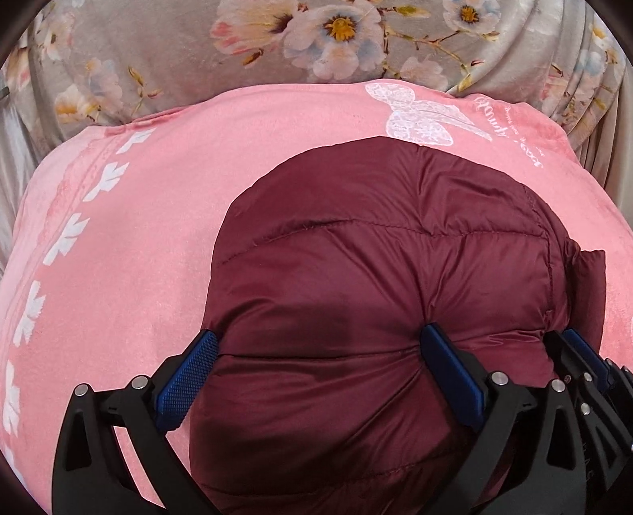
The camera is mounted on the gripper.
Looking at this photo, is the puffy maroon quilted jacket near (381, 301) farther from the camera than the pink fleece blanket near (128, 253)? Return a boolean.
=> false
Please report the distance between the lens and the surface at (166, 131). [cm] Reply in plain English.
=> It's about 39.7 cm away.
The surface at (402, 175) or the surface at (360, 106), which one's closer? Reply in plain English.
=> The surface at (402, 175) sits closer.
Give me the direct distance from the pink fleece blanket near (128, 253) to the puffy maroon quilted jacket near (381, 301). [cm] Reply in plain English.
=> Around 26.6 cm, point to point.
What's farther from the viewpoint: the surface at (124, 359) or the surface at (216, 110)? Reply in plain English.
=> I think the surface at (216, 110).
